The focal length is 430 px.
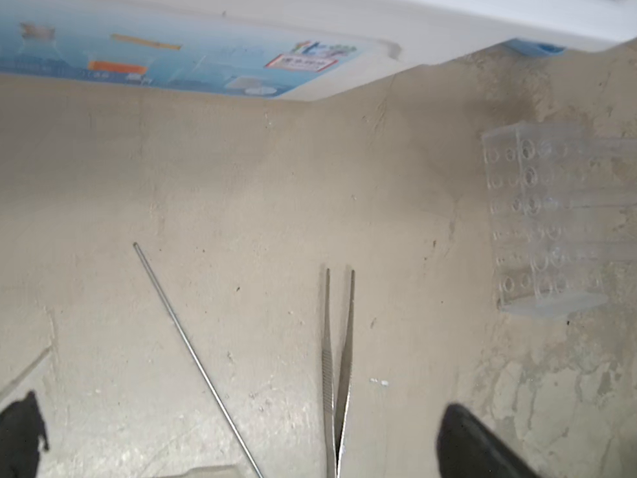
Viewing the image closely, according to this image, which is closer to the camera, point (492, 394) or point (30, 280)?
point (30, 280)

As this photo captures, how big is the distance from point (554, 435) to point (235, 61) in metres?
0.384

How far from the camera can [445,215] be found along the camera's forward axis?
0.354m

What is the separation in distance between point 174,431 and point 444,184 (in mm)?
248

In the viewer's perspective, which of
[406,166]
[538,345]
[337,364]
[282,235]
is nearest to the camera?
[282,235]

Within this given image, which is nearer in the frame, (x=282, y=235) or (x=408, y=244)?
(x=282, y=235)

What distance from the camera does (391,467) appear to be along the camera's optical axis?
0.325 meters

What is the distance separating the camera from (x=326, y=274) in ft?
0.975

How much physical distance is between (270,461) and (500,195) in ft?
0.846

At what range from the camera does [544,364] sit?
1.338 feet

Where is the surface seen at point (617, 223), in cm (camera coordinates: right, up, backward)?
(27.2, 1.9, -46.7)

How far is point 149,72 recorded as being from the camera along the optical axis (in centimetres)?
19.8

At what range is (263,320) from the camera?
0.898 ft

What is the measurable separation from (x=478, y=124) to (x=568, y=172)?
10.9 centimetres

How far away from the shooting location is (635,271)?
47.9cm

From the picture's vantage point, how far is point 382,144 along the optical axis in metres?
0.322

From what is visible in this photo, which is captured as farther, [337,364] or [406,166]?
[406,166]

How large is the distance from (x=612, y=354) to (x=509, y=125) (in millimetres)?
227

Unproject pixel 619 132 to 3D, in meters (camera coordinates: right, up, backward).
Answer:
(0.284, 0.101, -0.474)

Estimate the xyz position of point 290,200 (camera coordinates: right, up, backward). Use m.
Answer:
(-0.020, 0.024, -0.283)

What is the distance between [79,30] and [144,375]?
171 millimetres

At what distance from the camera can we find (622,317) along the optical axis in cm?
46.6

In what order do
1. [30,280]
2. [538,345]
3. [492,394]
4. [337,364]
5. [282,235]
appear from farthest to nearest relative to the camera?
1. [538,345]
2. [492,394]
3. [337,364]
4. [282,235]
5. [30,280]
